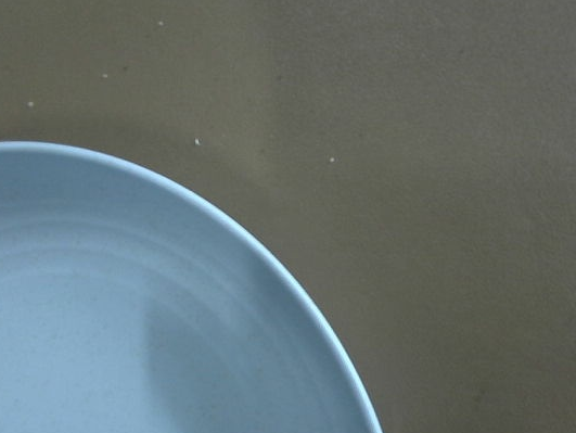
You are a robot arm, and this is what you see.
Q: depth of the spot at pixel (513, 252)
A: 14.8cm
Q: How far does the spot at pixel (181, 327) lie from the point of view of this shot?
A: 15.9cm
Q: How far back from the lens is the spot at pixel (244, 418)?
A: 15.3cm
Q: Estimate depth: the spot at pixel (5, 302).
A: 17.2cm
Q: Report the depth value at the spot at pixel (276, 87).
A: 16.4cm
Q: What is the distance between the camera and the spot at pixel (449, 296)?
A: 15.1cm
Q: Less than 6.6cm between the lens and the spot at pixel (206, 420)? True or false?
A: False
